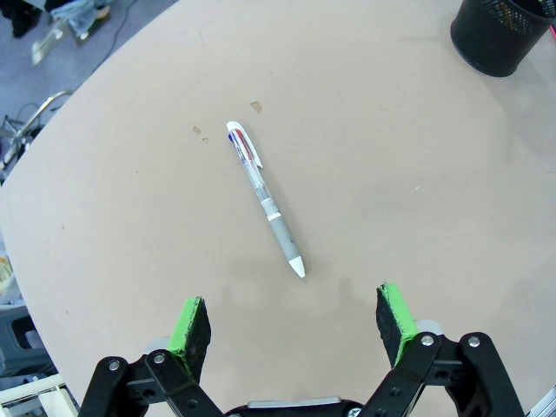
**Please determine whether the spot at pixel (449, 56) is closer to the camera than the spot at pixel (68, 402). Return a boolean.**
true

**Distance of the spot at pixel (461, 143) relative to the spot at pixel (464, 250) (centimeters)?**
approx. 9.0 cm

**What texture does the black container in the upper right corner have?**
A mesh with small holes

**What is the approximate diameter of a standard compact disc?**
A standard compact disc is approximately 12 centimetres in diameter.

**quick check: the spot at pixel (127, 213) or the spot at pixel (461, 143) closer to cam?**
the spot at pixel (461, 143)

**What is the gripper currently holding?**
Nothing

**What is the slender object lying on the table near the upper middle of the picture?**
It is a pen with a white and grey body.

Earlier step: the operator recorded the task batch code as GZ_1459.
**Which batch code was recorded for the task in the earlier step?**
The recorded batch code was GZ_1459.

